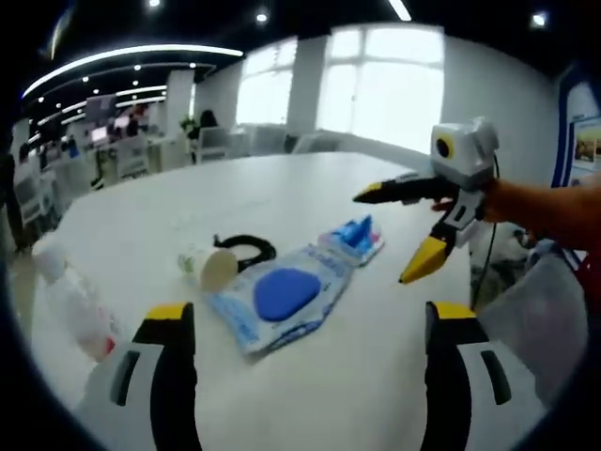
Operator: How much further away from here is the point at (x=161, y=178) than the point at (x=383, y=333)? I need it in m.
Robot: 0.46
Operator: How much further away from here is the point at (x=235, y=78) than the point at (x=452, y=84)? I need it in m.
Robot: 2.24
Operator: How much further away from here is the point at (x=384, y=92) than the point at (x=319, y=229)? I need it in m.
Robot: 1.55
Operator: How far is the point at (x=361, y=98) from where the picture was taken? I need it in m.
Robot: 2.24
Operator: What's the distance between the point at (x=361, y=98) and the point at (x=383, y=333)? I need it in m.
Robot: 2.75
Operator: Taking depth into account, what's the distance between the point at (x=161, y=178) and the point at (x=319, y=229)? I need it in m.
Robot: 0.73
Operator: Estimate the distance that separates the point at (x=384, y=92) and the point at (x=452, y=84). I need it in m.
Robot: 0.90
